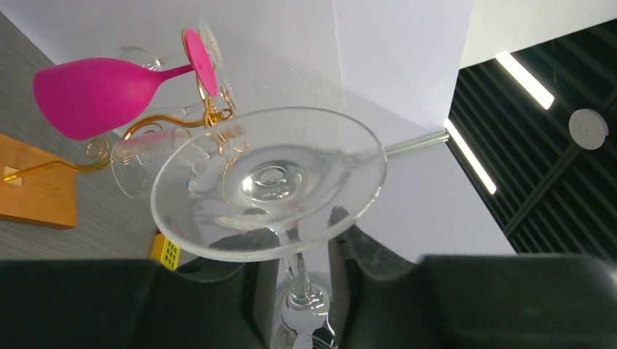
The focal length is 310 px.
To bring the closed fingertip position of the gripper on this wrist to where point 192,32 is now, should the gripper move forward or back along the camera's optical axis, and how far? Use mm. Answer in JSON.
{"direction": "forward", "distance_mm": 191}

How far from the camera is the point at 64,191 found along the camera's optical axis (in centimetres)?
52.0

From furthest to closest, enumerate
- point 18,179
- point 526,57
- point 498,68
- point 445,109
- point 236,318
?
point 498,68 → point 526,57 → point 445,109 → point 18,179 → point 236,318

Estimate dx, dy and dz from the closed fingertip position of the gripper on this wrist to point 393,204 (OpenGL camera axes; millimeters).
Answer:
(288, -80, -905)

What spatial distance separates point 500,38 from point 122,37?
1222 mm

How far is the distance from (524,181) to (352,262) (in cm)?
296.1

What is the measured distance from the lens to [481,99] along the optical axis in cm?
273.7

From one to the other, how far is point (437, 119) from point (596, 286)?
116.2cm

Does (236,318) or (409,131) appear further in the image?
(409,131)

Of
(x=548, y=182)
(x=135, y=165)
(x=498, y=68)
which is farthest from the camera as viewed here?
(x=498, y=68)

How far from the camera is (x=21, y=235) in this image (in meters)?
0.447

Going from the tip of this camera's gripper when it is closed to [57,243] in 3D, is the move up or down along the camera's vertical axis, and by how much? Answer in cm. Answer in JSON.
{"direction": "down", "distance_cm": 9.1}

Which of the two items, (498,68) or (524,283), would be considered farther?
(498,68)

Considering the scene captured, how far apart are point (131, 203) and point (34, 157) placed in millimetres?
262

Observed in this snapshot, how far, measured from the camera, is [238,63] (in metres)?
0.746

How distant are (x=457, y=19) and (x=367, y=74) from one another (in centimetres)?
25.9

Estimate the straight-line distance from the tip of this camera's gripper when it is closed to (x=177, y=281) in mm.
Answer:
110

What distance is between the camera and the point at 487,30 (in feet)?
3.626

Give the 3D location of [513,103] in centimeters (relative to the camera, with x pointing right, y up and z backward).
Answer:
(156.2, 54.6, -237.2)

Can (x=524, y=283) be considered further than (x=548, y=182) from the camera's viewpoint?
No

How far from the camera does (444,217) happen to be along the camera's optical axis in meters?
0.999

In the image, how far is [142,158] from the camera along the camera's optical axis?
0.318 meters

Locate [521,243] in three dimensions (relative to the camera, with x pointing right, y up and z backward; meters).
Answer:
(1.904, -0.608, -2.781)

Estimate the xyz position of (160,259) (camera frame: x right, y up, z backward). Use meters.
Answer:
(-0.342, -0.196, -0.723)

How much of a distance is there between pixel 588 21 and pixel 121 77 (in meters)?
1.595

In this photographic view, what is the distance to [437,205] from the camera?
3.357 feet

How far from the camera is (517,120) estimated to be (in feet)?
7.816
